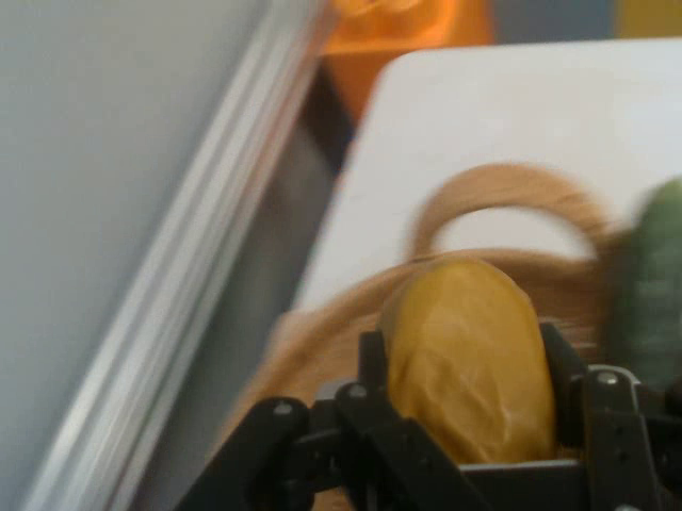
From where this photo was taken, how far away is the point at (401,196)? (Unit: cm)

It's roughly 49.8 centimeters from the lens.

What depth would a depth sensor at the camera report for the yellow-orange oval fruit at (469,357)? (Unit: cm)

15.2 centimeters from the camera.

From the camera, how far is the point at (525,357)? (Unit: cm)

About 15.6 centimeters from the camera.

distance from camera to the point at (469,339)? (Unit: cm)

Close to 15.6 centimeters.

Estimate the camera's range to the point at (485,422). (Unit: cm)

Estimated at 14.3 centimeters.

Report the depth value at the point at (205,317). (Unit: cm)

Its depth is about 58.0 centimeters.

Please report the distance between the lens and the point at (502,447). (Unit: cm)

I'd estimate 13.9 centimeters.

